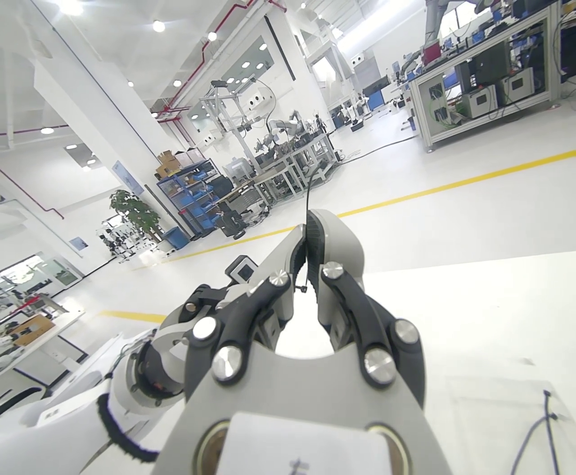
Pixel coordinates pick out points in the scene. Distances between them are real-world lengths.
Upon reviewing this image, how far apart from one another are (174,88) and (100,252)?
4.95 m

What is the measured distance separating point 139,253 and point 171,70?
4.83 m

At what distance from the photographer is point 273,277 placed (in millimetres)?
88

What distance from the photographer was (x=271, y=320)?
8.3cm

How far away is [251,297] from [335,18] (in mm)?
7624

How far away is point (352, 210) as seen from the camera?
2.43m

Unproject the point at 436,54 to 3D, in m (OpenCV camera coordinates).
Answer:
(1.572, -2.011, 2.408)

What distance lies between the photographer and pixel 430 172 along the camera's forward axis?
2263mm

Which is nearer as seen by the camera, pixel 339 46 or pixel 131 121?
pixel 131 121

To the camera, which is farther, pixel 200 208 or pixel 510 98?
pixel 200 208

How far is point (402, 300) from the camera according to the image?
39.8cm

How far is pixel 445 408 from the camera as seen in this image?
0.813 ft

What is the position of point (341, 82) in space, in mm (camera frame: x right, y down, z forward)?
(1035, -3960, 5669)

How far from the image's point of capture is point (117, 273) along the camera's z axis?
5116mm

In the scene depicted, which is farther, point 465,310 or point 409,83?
point 409,83

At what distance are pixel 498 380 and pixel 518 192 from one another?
5.801 ft

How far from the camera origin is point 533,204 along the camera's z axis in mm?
1272

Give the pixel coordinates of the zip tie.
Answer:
(308, 203)

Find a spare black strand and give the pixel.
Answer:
[527,440]
